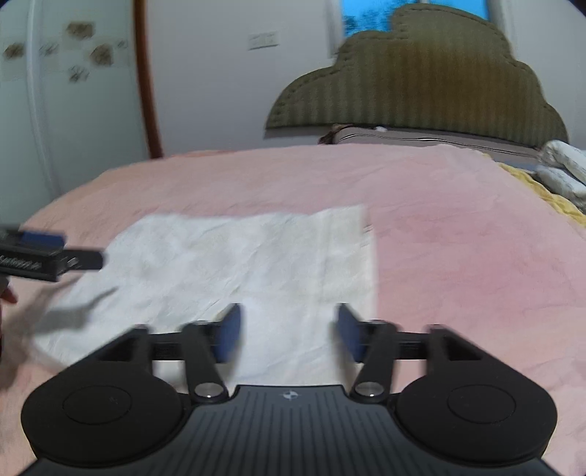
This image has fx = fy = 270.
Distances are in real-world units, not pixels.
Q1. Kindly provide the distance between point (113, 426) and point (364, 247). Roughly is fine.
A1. Approx. 206 mm.

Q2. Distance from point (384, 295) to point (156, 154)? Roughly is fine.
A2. Approx. 1753 mm.

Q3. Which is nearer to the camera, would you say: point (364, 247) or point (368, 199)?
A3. Point (364, 247).

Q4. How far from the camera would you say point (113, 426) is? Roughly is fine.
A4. Approx. 38 mm.

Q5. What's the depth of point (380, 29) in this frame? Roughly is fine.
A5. Approx. 1056 mm.

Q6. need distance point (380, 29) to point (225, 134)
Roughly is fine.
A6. Approx. 1094 mm.

